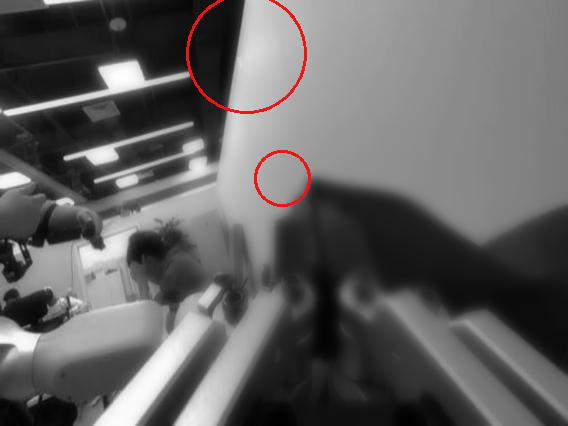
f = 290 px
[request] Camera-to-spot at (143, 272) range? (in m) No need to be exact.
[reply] 1.8 meters
